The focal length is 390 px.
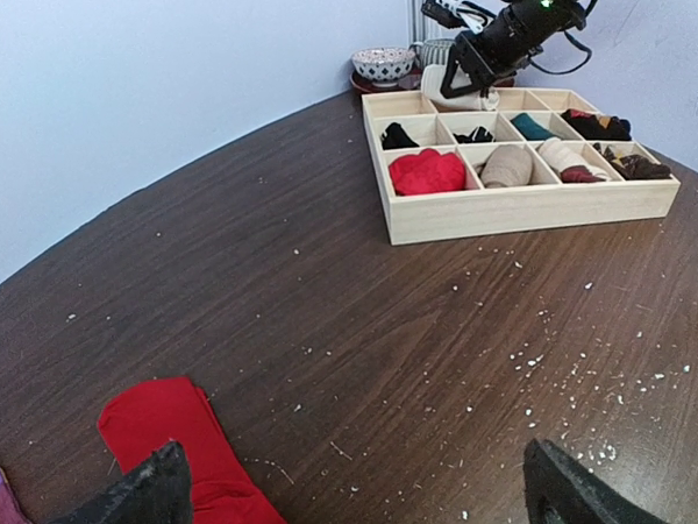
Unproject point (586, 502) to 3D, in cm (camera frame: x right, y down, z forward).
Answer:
(4.9, 4.9, 5.9)

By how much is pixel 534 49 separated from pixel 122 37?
0.51 meters

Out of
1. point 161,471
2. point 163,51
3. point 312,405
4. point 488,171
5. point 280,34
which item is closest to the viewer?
point 161,471

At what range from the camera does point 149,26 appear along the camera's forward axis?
1.360 ft

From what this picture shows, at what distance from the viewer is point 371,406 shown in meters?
0.25

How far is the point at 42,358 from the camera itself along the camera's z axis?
0.990 ft

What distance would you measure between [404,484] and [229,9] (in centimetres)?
61.2

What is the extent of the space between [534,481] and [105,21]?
588 millimetres

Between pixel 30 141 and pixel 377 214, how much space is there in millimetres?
450

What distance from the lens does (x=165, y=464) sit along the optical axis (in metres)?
0.08

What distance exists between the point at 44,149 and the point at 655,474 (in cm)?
69.8

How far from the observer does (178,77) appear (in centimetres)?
48.0

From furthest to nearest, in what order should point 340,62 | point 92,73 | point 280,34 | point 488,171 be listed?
point 340,62, point 280,34, point 92,73, point 488,171

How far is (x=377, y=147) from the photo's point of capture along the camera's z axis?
0.40m

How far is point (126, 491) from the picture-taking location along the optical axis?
6.4 cm

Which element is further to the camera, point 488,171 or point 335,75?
point 335,75

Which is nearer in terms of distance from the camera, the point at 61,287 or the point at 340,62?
the point at 61,287

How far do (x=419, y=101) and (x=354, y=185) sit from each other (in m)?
0.19

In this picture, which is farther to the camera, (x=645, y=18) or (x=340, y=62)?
(x=340, y=62)

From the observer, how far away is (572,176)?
33.7cm

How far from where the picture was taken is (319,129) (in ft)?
1.84

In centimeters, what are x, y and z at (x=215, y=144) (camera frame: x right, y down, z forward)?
(-21.0, -18.4, 57.5)

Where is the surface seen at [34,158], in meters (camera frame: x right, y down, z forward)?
(-0.408, -0.135, 0.384)
